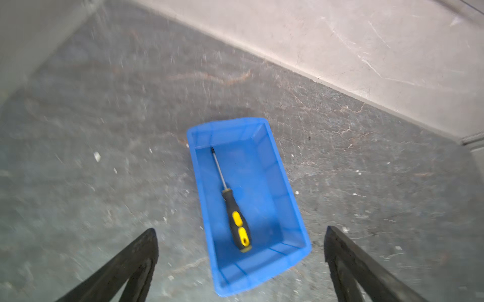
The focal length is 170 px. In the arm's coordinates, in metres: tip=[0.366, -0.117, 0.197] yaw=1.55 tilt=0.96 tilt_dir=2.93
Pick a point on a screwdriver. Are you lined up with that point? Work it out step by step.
Screwdriver: pixel (239, 228)
Going straight down, the gripper lands at: (211, 238)
Error right in the picture ≈ 0.045 m
Error up in the picture ≈ 0.013 m
Picture right, in the arm's axes = (cos(yaw), sin(yaw)) = (cos(1.55), sin(1.55)) = (0.021, 1.000)
Picture up, in the arm's axes = (-sin(yaw), cos(yaw)) = (-1.000, 0.021)
Move = error right × picture right + error up × picture up = 0.045 × (0.021, 1.000) + 0.013 × (-1.000, 0.021) = (-0.012, 0.045) m
New position = tip + move = (0.366, -0.117) + (-0.012, 0.045) = (0.354, -0.072) m
Length of the move = √((-0.012)² + 0.045²) = 0.047 m
Lined up (within 0.02 m)? 0.047 ≥ 0.02, so no
